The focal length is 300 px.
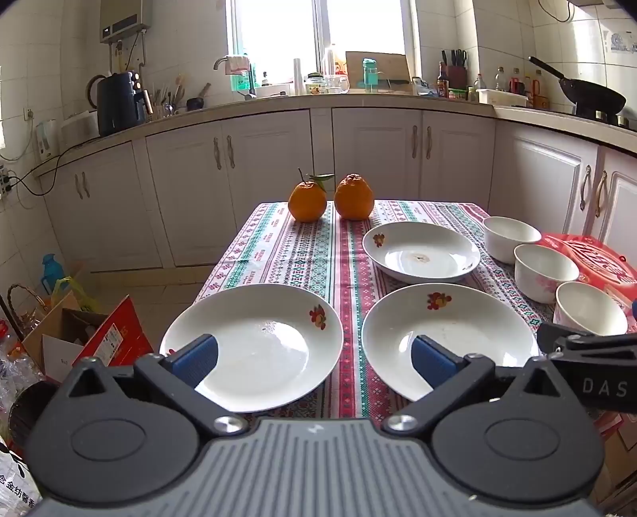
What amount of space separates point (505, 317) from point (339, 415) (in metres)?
0.208

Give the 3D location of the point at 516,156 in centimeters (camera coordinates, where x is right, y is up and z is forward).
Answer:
(83.1, 45.9, 95.8)

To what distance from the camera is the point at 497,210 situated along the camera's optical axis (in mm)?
1182

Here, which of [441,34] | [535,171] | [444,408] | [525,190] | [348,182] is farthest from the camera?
[441,34]

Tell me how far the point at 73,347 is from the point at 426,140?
1464 millimetres

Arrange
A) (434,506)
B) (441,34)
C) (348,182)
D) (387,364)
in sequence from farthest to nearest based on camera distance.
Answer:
(441,34), (348,182), (387,364), (434,506)

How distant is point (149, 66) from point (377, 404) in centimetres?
198.0

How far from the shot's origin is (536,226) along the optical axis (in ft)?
2.941

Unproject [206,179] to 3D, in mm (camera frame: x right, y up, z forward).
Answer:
(-478, 385, 1200)

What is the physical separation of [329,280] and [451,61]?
1649mm

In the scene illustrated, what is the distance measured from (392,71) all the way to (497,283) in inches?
57.13

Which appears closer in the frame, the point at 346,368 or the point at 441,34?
the point at 346,368

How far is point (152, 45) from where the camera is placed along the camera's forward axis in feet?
3.927

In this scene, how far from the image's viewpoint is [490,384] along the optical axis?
0.080 m

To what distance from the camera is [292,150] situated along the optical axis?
1153 mm

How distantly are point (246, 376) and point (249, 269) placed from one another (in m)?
0.211

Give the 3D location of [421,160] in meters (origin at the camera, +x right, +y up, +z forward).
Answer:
(0.455, 0.461, 1.166)

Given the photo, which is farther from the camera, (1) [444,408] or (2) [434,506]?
(1) [444,408]

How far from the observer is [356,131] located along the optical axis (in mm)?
1113

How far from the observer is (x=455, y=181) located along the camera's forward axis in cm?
120.4

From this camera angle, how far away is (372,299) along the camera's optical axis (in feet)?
1.216

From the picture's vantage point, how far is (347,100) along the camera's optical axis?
1.023 meters
